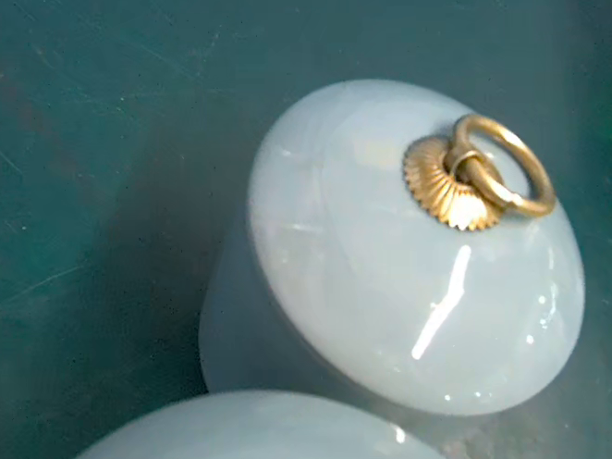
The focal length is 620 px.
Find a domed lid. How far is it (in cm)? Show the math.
Pixel: (444, 315)
Edge pixels: (257, 157), (576, 337)
Size in pixels = √((576 - 257)² + (337 - 157)²) = 366 px
Real size ≈ 6.9 cm
Depth = focal length × real size / size in pixels = 620 × 6.9 / 366 = 11.7 cm
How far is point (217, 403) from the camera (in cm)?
8.0
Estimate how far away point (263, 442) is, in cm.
7.4
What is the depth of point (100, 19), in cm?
22.8
